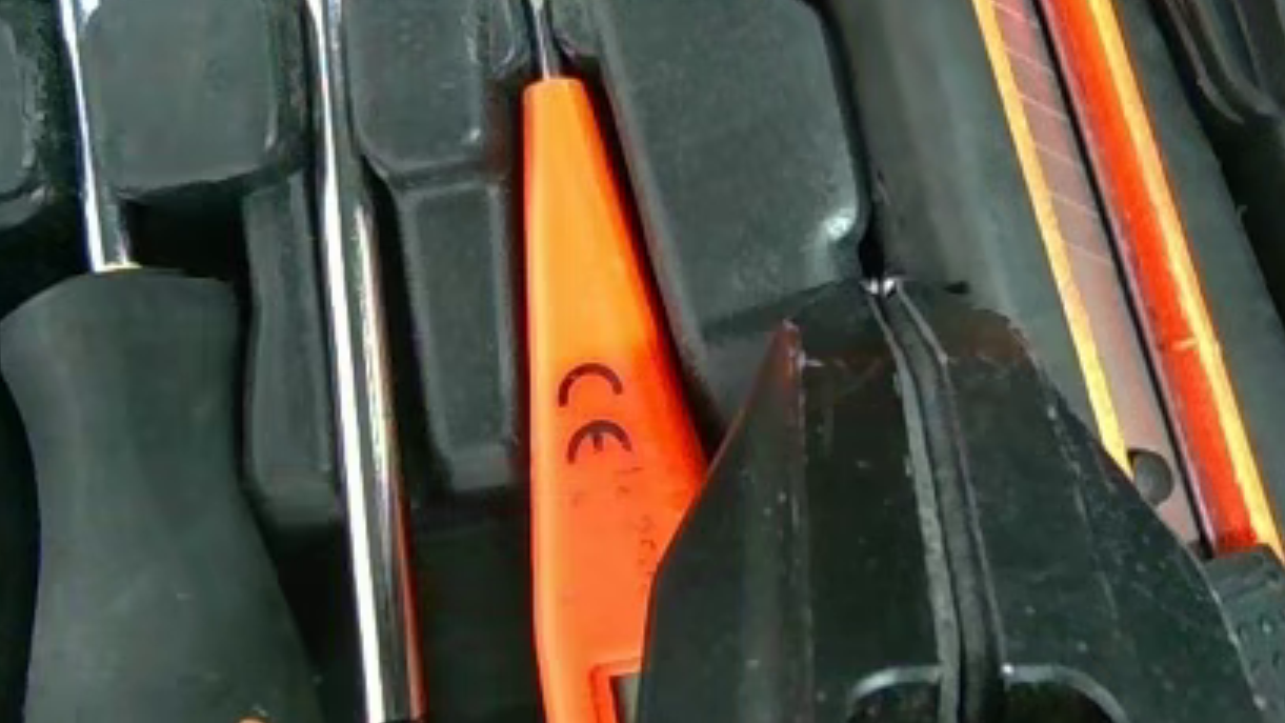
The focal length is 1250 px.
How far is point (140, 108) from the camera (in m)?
0.108
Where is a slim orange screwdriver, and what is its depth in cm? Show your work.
Position in the image: (617, 462)
Endpoints: (530, 432), (691, 425)
Size in pixels = √((691 - 530)² + (432 - 425)²) = 161 px
Physical size ≈ 1.3 cm
Distance = focal length × physical size / size in pixels = 1250 × 1.3 / 161 = 10.1 cm
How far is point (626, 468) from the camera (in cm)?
10.1
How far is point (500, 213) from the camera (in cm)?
10.9
